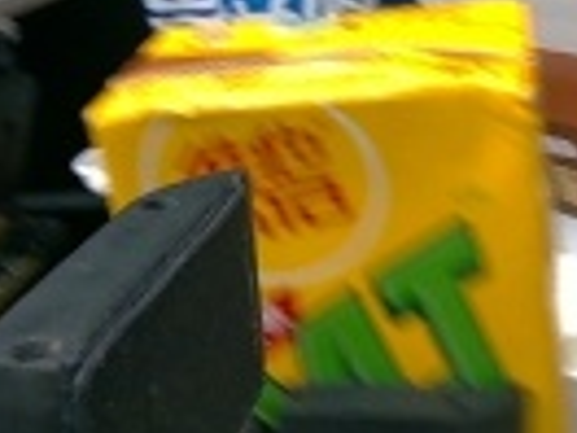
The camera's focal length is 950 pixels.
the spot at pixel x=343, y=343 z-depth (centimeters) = 15.5
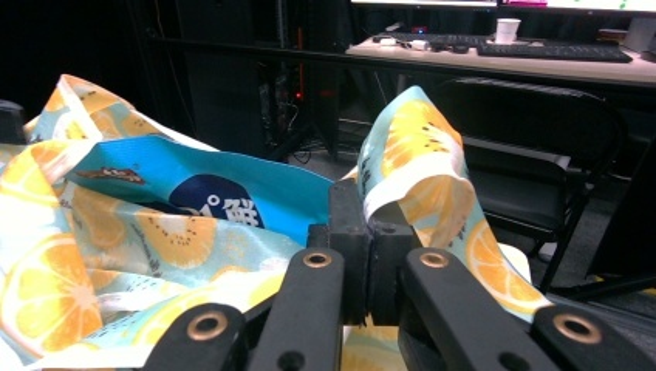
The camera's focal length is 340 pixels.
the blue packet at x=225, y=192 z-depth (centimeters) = 17.3
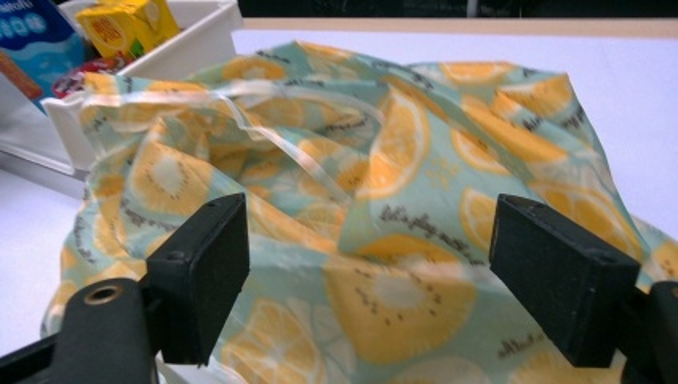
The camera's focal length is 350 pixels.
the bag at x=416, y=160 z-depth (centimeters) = 13.4
